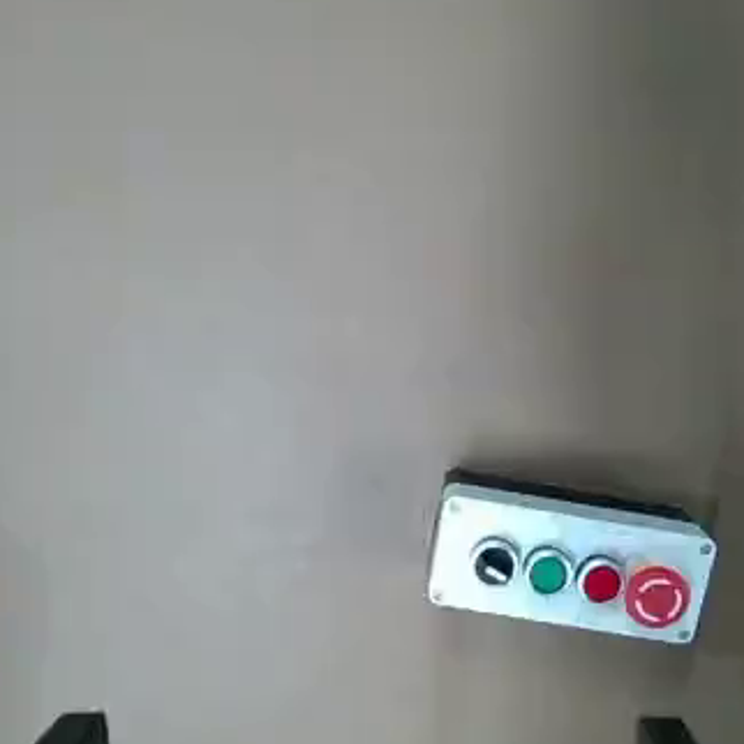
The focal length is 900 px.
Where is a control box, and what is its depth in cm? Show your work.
Pixel: (523, 548)
Opposite edges: (435, 536), (707, 580)
Size in pixels = √((707 − 435)² + (580 − 536)²) = 276 px
True size ≈ 17.1 cm
Distance from the camera = focal length × true size ÷ size in pixels = 900 × 17.1 ÷ 276 = 55.8 cm
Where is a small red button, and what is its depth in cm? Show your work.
Pixel: (657, 590)
Opposite edges: (627, 597), (689, 597)
Size in pixels = 689 − 627 = 62 px
True size ≈ 3.8 cm
Distance from the camera = focal length × true size ÷ size in pixels = 900 × 3.8 ÷ 62 = 55.2 cm
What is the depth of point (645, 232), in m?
0.575
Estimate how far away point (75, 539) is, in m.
0.620
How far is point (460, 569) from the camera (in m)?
0.555
